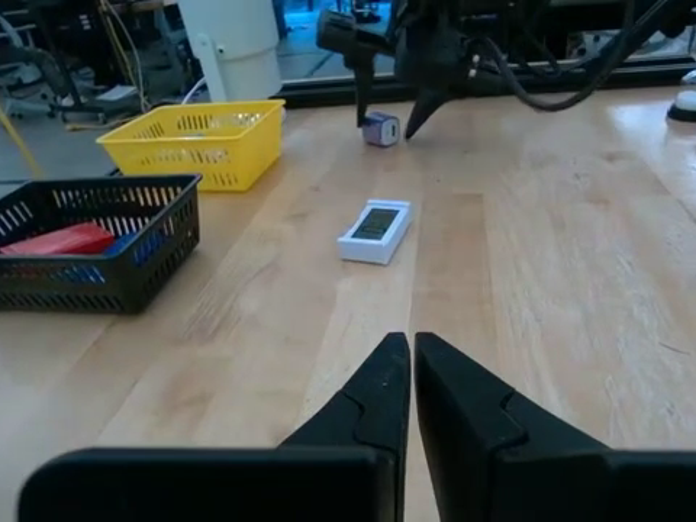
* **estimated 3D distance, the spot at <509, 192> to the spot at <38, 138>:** 3817 mm
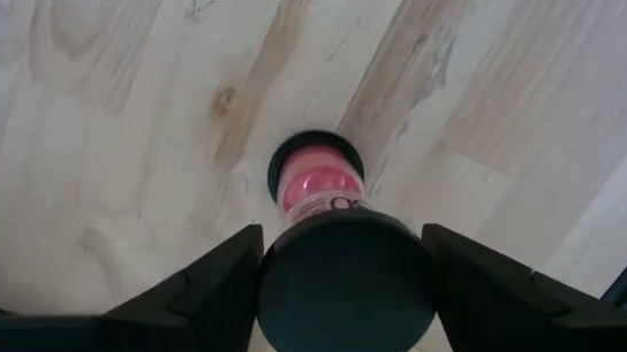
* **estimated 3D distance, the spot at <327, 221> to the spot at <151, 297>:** 40 mm
